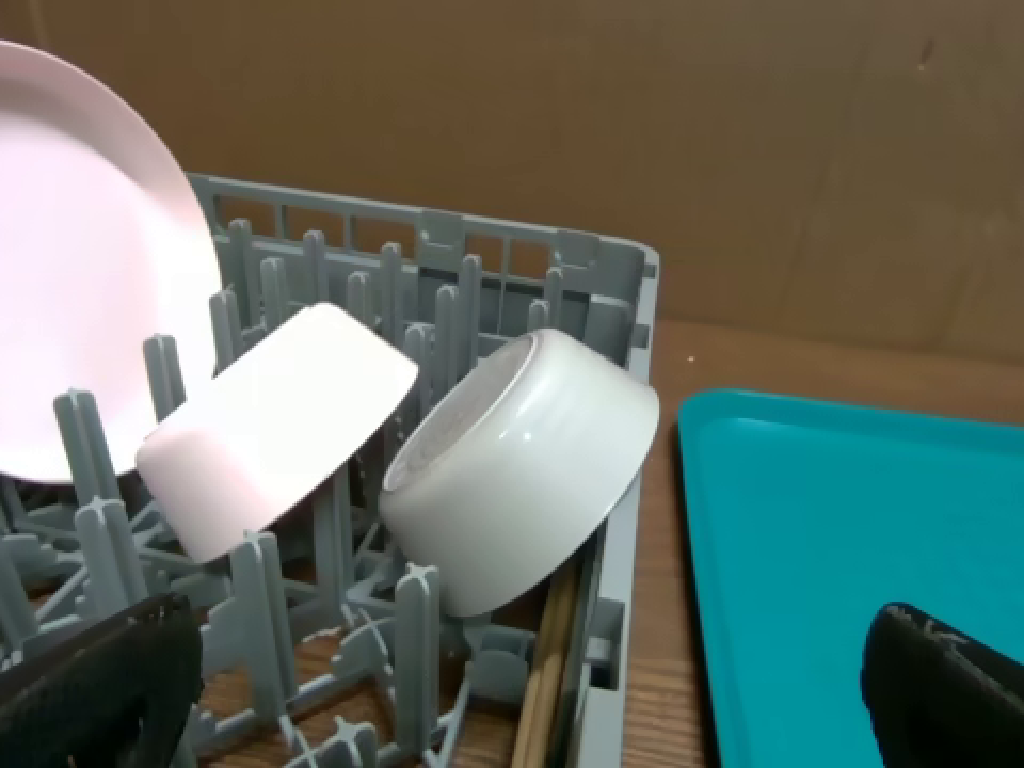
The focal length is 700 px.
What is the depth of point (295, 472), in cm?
23.6
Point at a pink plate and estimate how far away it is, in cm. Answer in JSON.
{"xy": [33, 248], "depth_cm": 30.4}
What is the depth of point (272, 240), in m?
0.506
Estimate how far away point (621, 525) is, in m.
0.217
